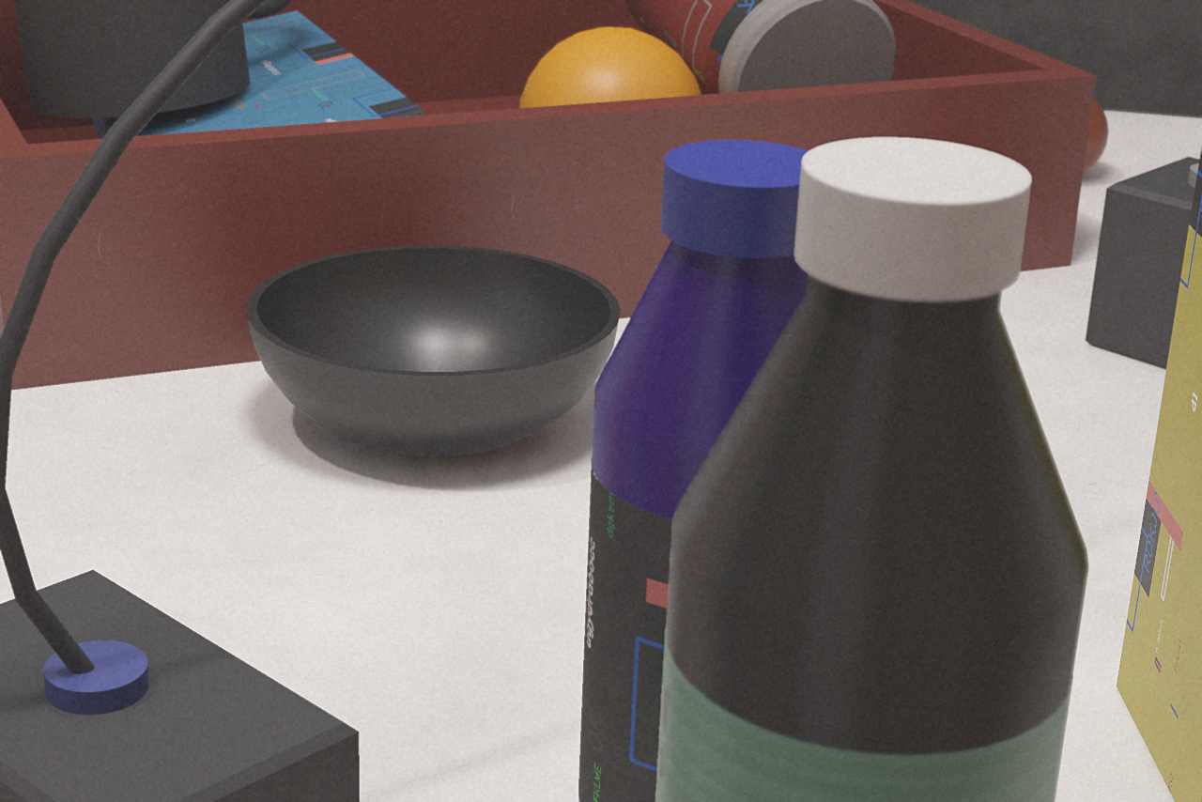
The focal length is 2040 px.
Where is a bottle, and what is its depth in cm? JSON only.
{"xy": [880, 516], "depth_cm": 26.3}
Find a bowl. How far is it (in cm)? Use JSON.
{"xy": [433, 332], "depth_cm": 65.8}
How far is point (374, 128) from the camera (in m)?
0.655
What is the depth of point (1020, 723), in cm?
27.4
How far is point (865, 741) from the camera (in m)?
0.269
